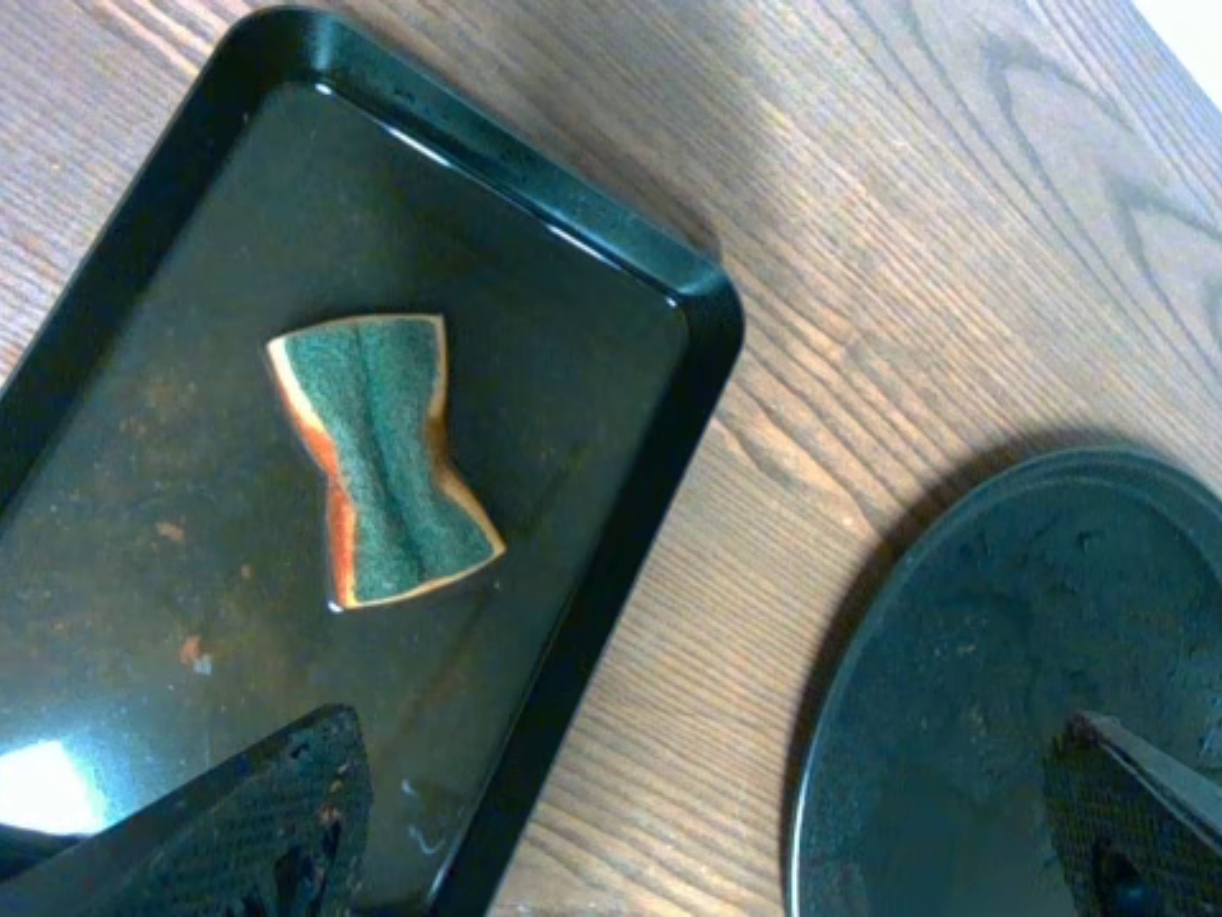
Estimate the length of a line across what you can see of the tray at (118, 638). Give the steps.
True size ≈ 19.0 cm
Opposite edges: (21, 363), (610, 630)
Size in the image = sqrt((610 - 21)^2 + (630 - 363)^2) = 647 px
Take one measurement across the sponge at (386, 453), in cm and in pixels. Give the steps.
True size ≈ 9.1 cm
Opposite edges: (351, 319), (423, 592)
Size in the image = sqrt((423 - 351)^2 + (592 - 319)^2) = 282 px
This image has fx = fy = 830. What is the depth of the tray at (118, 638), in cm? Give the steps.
Depth = focal length * true size / size in the image = 830 * 19.0 / 647 = 24.4 cm
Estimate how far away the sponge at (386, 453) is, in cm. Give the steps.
Depth = focal length * true size / size in the image = 830 * 9.1 / 282 = 26.8 cm
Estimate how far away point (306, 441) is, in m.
0.278
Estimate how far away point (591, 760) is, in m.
0.324
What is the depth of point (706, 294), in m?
0.318
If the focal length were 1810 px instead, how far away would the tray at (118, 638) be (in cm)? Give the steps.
Depth = focal length * true size / size in the image = 1810 * 19.0 / 647 = 53.2 cm
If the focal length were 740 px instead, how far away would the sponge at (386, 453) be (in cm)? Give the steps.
Depth = focal length * true size / size in the image = 740 * 9.1 / 282 = 23.9 cm
